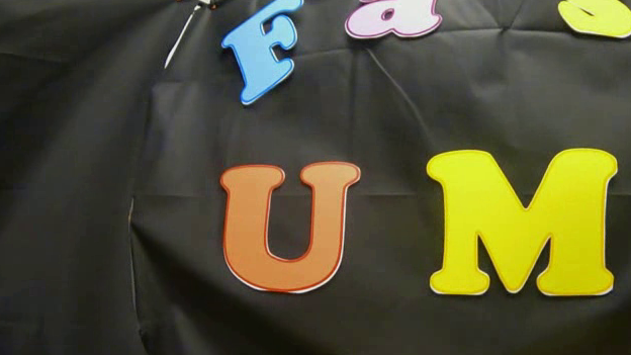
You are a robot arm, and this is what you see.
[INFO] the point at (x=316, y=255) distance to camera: 56.2 centimeters
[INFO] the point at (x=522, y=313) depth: 40.5 centimeters
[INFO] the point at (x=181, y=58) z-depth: 84.0 centimeters
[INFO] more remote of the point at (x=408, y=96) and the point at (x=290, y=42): the point at (x=290, y=42)
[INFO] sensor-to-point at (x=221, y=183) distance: 69.0 centimeters
